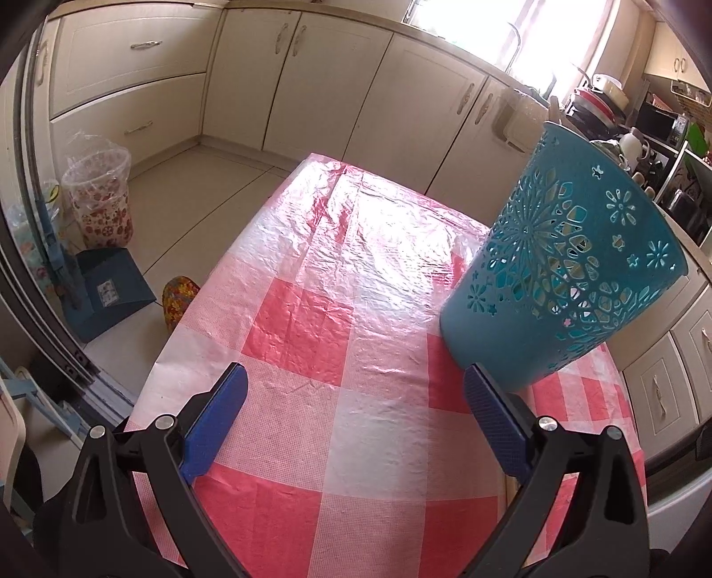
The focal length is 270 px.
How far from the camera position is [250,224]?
0.183 metres

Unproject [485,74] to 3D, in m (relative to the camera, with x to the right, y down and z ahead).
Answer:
(0.468, -0.768, 0.665)

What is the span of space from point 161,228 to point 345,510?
90.6 centimetres

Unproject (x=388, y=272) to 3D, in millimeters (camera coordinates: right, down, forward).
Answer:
(27, -13, 214)

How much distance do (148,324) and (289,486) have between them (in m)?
0.606

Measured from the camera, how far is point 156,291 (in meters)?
0.568

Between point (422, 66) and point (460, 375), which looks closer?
point (460, 375)

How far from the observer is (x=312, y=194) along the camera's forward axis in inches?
9.56

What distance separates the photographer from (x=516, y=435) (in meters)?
0.064

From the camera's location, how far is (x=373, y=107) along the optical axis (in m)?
0.866

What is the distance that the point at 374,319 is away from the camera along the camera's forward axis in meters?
0.177

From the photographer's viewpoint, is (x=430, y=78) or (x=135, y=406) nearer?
(x=135, y=406)

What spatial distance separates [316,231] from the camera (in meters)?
0.210

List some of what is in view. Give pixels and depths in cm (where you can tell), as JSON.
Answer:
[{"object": "red-and-white checked tablecloth", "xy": [356, 311], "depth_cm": 17.6}, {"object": "blue dustpan", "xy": [108, 293]}, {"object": "patterned bin", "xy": [99, 199]}]

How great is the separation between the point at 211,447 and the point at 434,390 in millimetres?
130

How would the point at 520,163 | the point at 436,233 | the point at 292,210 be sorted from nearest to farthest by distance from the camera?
the point at 292,210 < the point at 436,233 < the point at 520,163

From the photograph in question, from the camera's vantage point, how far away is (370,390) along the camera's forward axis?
14.3cm

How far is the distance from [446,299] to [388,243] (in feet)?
0.230
